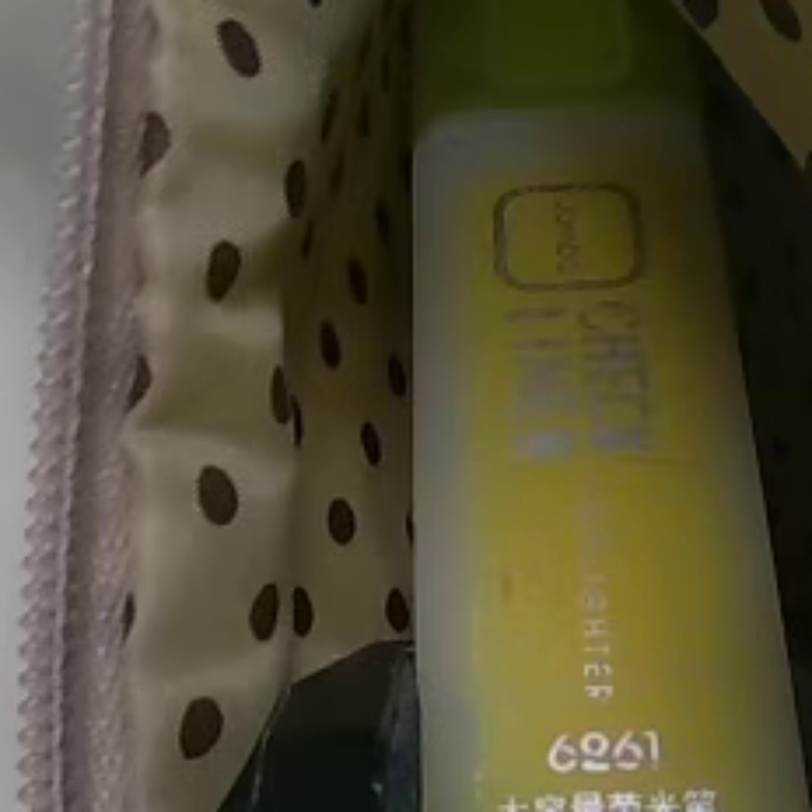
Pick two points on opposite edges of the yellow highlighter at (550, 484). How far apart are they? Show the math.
Real size: about 2.3 cm
Edge pixels: (414, 491), (757, 474)
Size in pixels = sqrt((757 - 414)^2 + (491 - 474)^2) = 343 px
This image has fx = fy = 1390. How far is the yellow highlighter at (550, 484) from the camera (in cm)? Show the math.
Distance from the camera = focal length * real size / size in pixels = 1390 * 2.3 / 343 = 9.3 cm
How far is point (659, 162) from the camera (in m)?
0.10
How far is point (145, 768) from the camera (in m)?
0.08
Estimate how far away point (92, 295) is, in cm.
8.2
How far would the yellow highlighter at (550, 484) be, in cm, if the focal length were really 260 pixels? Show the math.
Distance from the camera = focal length * real size / size in pixels = 260 * 2.3 / 343 = 1.7 cm
